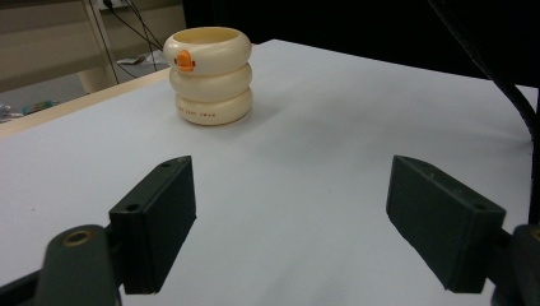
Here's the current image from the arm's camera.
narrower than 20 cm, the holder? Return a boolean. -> true
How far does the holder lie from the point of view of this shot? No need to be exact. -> I'd estimate 31 cm.
